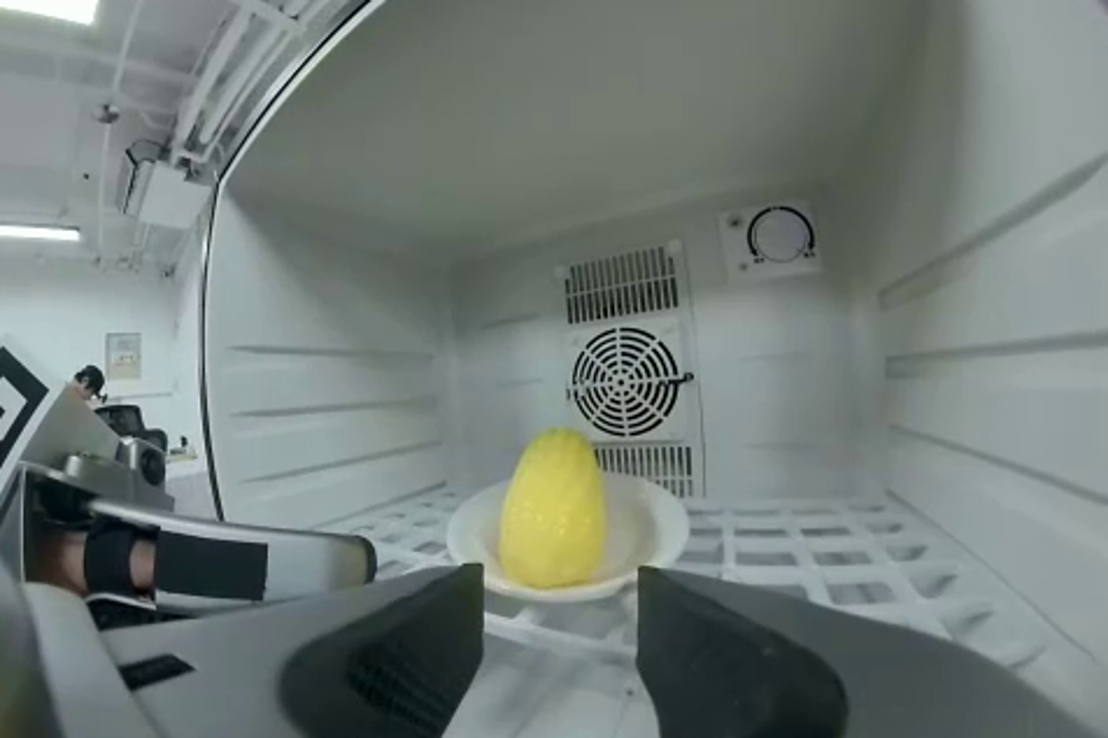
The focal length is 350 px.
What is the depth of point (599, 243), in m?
0.263
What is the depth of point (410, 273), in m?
0.296
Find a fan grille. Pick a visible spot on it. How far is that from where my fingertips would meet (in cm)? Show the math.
Where the fingertips would meet: pixel (536, 557), depth: about 10.7 cm
Fan grille: pixel (627, 373), depth: about 25.4 cm
Ahead = object depth - fingertip depth = 25.4 - 10.7 = 14.7 cm
Right of the fingertips: about 5.7 cm
Down from the fingertips: about -6.6 cm
Straight-line distance = sqrt(ahead^2 + right^2 + down^2) = sqrt(14.7^2 + 5.7^2 + (-6.6)^2) = 17.1 cm
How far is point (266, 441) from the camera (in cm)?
18.3
